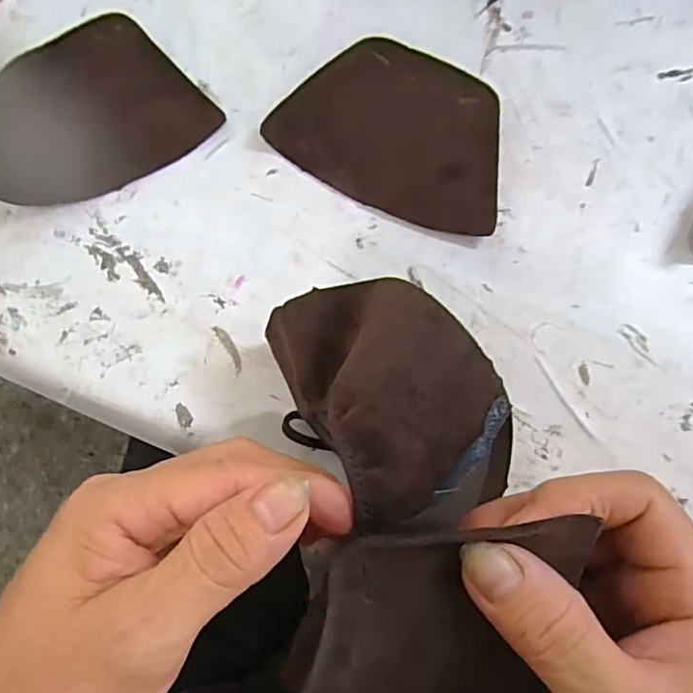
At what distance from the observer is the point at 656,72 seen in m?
0.300

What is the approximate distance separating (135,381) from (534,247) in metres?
0.193

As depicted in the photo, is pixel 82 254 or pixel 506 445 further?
pixel 82 254

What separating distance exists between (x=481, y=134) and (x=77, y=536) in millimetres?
240

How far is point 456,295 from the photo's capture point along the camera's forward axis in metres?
0.271

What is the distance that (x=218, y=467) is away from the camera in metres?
0.160

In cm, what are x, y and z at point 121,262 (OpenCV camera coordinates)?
(-10.6, -3.8, 26.2)

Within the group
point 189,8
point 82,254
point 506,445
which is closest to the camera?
point 506,445

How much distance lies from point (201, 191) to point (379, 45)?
0.106 meters

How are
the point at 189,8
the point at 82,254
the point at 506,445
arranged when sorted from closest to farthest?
the point at 506,445, the point at 82,254, the point at 189,8

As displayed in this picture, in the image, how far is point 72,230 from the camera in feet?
0.865

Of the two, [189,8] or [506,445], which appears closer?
[506,445]

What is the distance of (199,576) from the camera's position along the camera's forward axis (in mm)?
131

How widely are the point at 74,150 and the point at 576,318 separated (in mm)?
242

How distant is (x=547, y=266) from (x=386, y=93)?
109 millimetres

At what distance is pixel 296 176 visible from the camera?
27.6 centimetres

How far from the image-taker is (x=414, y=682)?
0.543 feet

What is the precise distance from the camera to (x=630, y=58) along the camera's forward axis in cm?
30.1

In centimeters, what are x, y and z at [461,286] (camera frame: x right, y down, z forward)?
(5.0, -2.5, 27.2)

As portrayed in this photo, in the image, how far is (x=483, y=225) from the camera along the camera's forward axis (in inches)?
10.76

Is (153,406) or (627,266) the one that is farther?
(627,266)

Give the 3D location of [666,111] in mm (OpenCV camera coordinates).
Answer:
(144, -104, 296)

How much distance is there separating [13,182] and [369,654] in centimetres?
24.3
